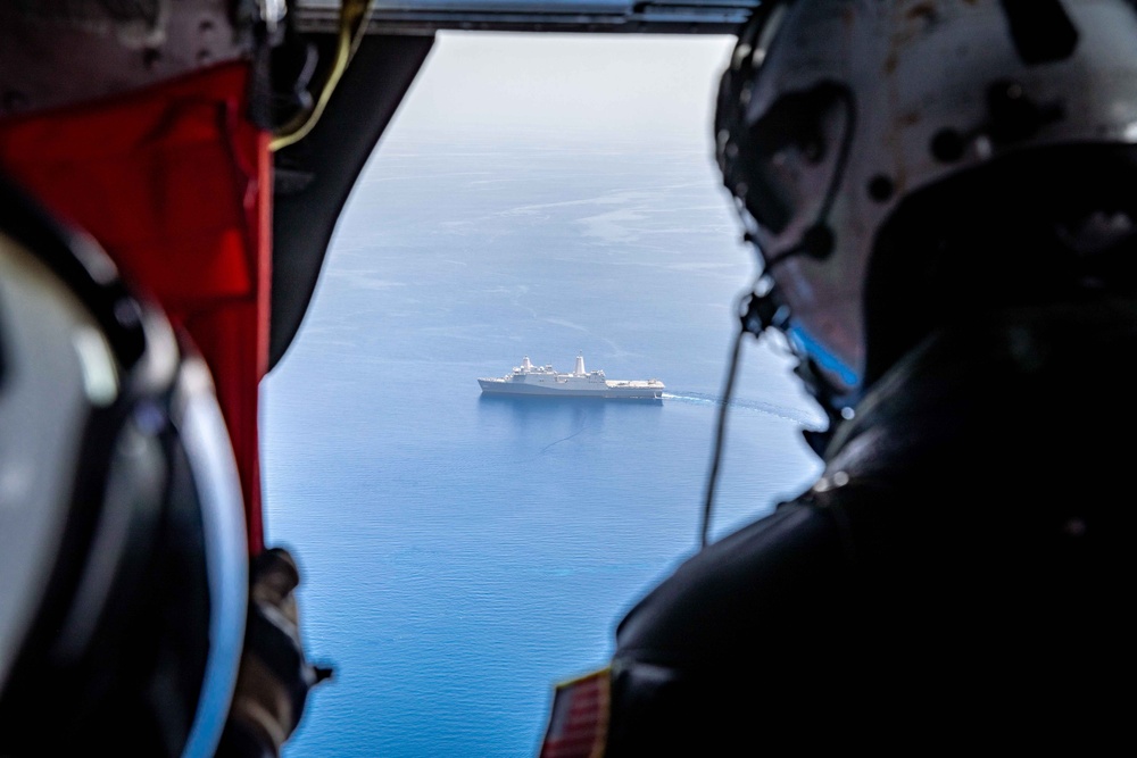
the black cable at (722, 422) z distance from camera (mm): 1151
